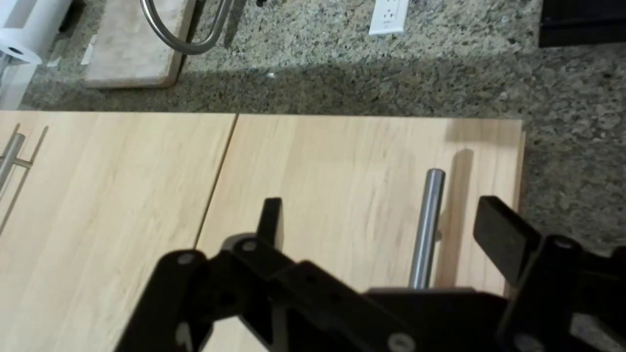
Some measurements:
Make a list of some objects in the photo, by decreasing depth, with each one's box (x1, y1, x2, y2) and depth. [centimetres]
1. white paper towel roll: [0, 0, 71, 64], 118.8 cm
2. beige cutting board: [85, 0, 194, 88], 103.0 cm
3. curved metal faucet: [140, 0, 232, 55], 70.6 cm
4. light wood cabinet: [0, 112, 235, 352], 42.0 cm
5. light wood cabinet: [198, 115, 523, 352], 28.9 cm

